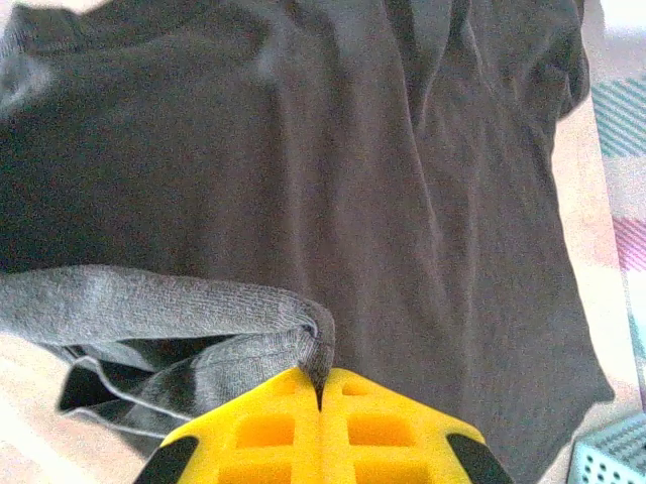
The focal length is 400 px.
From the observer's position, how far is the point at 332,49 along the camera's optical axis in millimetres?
265

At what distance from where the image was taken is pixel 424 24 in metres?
0.297

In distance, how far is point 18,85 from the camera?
0.190m

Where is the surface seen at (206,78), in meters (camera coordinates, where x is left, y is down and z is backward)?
(0.065, -0.097, -0.230)

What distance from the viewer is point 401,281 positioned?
331 mm

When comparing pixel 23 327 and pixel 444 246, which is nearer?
pixel 23 327

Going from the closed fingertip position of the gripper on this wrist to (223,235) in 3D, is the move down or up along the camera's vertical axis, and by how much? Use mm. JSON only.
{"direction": "up", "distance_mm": 40}

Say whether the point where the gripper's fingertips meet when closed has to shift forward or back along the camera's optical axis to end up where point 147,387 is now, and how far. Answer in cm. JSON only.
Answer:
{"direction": "forward", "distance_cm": 10.3}

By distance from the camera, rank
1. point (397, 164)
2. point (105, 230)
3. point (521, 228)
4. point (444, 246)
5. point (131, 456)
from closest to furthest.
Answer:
point (105, 230)
point (131, 456)
point (397, 164)
point (444, 246)
point (521, 228)

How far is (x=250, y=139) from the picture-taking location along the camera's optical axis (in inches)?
9.82

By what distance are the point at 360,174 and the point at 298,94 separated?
7.3cm

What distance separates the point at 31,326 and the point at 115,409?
0.260ft

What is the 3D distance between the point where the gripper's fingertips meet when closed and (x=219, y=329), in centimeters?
4.8

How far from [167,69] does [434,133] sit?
8.12 inches

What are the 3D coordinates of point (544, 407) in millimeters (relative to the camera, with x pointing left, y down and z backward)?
(-280, 203, -483)

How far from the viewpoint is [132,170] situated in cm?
22.0

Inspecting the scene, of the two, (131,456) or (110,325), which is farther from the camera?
(131,456)

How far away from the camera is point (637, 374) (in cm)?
60.0

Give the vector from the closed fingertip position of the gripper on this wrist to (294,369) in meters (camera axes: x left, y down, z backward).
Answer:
(0.006, -0.007, 0.003)

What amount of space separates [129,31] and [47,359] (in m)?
0.183

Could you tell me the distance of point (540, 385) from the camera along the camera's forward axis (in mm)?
470

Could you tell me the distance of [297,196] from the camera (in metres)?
0.271

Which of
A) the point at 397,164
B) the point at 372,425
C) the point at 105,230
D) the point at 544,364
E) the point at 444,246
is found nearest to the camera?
the point at 372,425

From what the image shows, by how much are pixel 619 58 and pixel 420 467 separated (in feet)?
1.582

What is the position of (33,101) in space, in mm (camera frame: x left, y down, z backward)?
(140, -70, -193)

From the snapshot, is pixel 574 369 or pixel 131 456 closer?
pixel 131 456

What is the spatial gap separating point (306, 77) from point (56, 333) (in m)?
0.203
